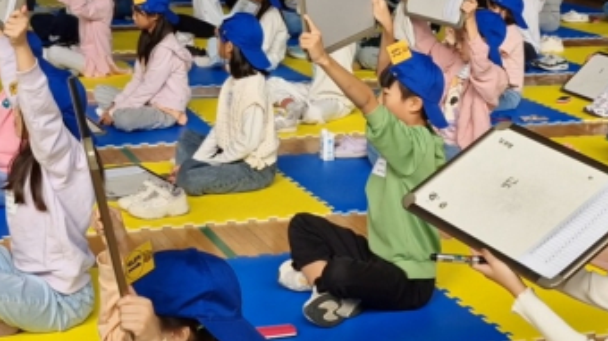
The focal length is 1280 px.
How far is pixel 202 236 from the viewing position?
7118mm

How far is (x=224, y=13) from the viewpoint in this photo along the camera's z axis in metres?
14.1

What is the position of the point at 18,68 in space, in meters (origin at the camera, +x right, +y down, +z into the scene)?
(-1.08, -0.39, 4.80)

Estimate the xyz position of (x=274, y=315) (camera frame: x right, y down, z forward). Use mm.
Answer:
(-138, 672, 5992)

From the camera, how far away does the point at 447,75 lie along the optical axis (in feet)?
29.4

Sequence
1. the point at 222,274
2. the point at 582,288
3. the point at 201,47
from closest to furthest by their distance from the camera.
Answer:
the point at 222,274 < the point at 582,288 < the point at 201,47

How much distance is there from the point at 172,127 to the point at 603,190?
6286mm

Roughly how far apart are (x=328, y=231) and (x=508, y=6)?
15.0ft

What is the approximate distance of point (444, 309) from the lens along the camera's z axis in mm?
6131

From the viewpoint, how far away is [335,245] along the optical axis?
6048 millimetres

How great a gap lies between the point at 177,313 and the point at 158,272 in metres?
0.11

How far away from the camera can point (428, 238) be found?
5932mm

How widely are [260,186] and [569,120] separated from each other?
3.27m

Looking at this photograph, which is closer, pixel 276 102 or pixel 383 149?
pixel 383 149

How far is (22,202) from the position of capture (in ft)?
17.8

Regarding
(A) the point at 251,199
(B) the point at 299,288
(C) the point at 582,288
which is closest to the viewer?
(C) the point at 582,288

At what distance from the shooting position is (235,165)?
7.94m

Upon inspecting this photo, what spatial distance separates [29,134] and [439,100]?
1783 millimetres

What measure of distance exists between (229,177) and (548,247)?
4544 mm

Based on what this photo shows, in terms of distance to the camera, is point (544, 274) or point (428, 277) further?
point (428, 277)

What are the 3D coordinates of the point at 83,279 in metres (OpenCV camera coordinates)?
(-0.98, 0.48, 5.67)

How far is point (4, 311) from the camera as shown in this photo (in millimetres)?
5468
